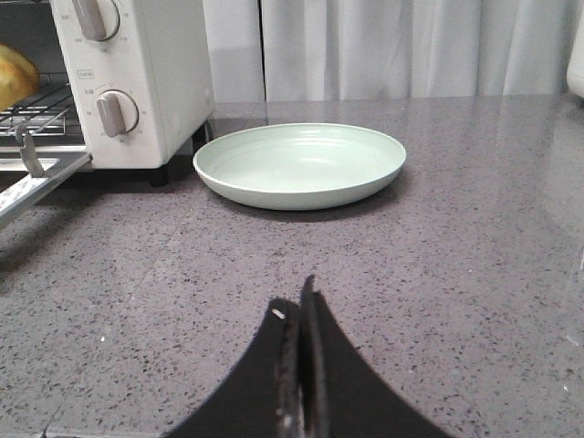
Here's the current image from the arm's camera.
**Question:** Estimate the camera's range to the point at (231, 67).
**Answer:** Looks like 28.9 inches.

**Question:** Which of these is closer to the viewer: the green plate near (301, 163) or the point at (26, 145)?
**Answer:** The point at (26, 145).

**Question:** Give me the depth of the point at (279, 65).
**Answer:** About 28.6 inches.

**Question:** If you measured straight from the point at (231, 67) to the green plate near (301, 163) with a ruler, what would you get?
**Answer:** Approximately 13.6 inches.

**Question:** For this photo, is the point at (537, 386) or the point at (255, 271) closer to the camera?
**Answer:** The closer one is the point at (537, 386).

